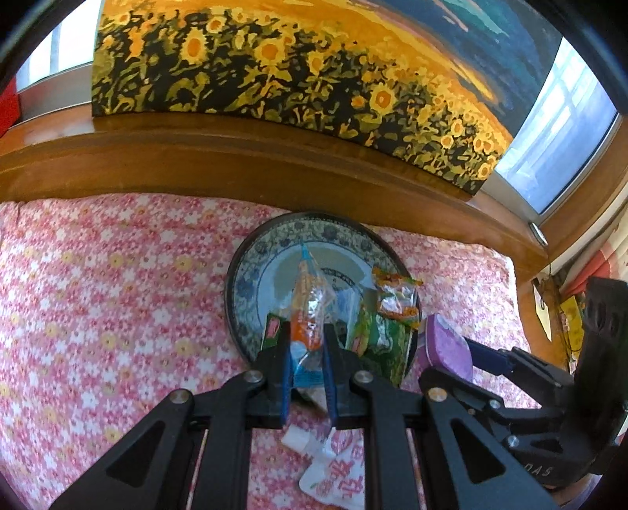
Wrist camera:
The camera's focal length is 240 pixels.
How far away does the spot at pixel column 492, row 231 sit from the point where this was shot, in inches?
Approximately 11.9 inches.

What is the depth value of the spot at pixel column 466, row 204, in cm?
Depth: 25.8 centimetres.

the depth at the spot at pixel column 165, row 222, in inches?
That's 6.8 inches.

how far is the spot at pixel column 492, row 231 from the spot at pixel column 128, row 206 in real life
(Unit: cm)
Just about 48.2 centimetres.

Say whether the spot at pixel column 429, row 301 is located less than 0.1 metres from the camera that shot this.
no

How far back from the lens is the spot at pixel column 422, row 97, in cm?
Roughly 17.3 centimetres.

